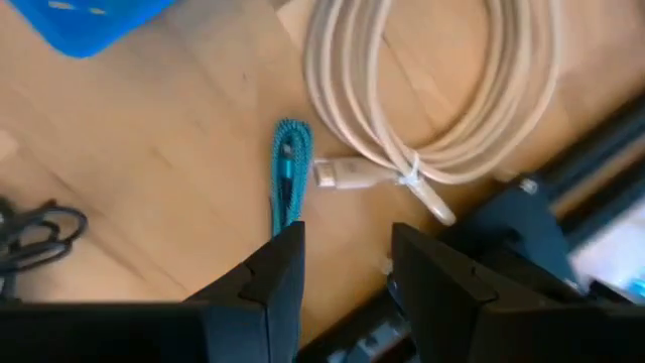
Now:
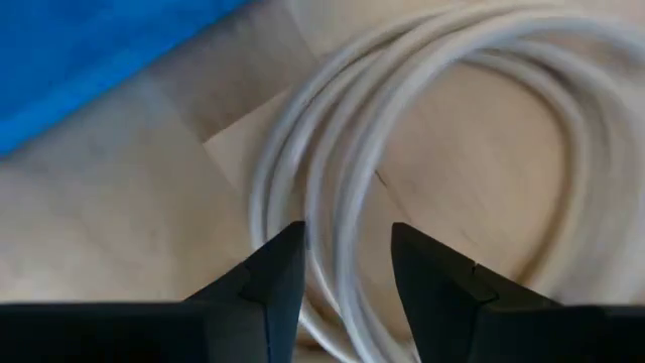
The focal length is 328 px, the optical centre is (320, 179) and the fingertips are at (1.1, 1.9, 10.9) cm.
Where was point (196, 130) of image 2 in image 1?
[271, 2]
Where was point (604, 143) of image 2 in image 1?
[514, 29]
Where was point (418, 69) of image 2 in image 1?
out of view
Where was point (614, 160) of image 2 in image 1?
[520, 44]
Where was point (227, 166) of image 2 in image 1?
[291, 30]
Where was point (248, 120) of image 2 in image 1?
out of view
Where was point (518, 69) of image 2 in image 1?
out of view
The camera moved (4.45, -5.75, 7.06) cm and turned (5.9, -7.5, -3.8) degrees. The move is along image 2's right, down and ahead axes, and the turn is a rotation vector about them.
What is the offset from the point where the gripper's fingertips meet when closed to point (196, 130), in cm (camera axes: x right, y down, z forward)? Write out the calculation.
Same point in image 1: (271, 2)
Lens distortion: small
Corrected for the turn = (271, 2) rotated by (-5.9, 7.5, 3.8) degrees = (326, 43)
Shift in x = 326 - 196 = 130 px
Pixels from centre = 326 - 320 = 6 px
Depth = (focal length * move right - pixels from centre * move ahead) / shift = (328 * 4.45 - 6 * 7.06) / 130 = (1459.6 - 42.36) / 130 = 1417.24 / 130 = 10.9 cm
Right of the camera = (x - centre x) * depth / focal length = (196 - 320) * 10.9 / 328 = -4.1 cm
Down from the camera = (y - centre y) * depth / focal length = (130 - 179) * 10.9 / 328 = -1.6 cm
From the fingertips = (right, down, depth) - fingertips = (-4.1, -1.6, 10.9) - (1.1, 1.9, 10.9) = (-5.2, -3.5, 0.0) cm
Would closing now pinch that exact spot? no
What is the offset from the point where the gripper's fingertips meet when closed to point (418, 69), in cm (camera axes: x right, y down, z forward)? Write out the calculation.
Same point in image 1: out of view, so can't triangulate
Depth ~ 10.2 cm
Right of the camera = (x - centre x) * depth / focal length = (418 - 320) * 10.2 / 328 = 3.0 cm
Down from the camera = (y - centre y) * depth / focal length = (69 - 179) * 10.2 / 328 = -3.4 cm
From the fingertips = (right, down, depth) - fingertips = (3.0, -3.4, 10.2) - (1.1, 1.9, 10.9) = (1.9, -5.3, -0.7) cm
Would closing now pinch that exact spot? no
